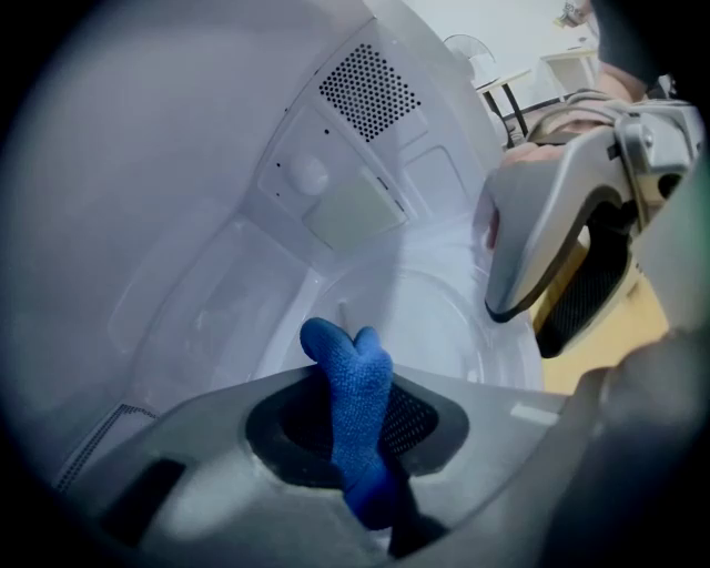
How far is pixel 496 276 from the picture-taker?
0.07 metres

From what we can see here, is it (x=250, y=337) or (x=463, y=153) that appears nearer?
(x=463, y=153)

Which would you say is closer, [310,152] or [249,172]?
[310,152]

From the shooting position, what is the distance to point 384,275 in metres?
0.18

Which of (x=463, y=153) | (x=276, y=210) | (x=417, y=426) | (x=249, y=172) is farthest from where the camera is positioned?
(x=276, y=210)

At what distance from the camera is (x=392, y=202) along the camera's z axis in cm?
14.5

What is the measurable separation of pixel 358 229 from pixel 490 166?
13.8 cm

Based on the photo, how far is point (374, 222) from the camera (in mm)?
169

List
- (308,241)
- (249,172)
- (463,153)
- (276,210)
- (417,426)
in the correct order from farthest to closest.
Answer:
(308,241) > (276,210) > (249,172) > (463,153) > (417,426)

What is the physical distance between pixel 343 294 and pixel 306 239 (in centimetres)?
9.0

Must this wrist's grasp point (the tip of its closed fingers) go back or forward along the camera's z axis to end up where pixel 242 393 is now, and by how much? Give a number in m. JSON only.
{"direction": "back", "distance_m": 0.055}

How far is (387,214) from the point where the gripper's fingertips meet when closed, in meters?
0.13

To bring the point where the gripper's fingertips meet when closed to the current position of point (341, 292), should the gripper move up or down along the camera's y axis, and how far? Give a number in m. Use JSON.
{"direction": "up", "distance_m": 0.039}

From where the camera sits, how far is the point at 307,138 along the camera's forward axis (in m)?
0.11

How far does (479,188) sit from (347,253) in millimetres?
163

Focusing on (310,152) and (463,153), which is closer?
(463,153)

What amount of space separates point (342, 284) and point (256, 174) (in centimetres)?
17.2

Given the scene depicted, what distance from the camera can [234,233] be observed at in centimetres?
20.1

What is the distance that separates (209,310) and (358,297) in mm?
190

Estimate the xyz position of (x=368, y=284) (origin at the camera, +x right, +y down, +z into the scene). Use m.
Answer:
(0.017, 0.004, 0.193)

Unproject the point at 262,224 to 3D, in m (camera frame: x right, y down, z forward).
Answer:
(-0.131, -0.081, 0.214)

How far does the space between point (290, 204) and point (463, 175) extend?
0.574 ft

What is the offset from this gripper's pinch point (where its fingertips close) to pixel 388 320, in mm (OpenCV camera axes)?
(23, -18, 37)

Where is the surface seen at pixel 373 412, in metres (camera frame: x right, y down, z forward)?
(0.009, 0.061, 0.066)

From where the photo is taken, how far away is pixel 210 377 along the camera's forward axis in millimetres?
151

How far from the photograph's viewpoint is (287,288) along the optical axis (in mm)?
253

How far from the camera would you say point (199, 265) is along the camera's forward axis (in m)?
0.17
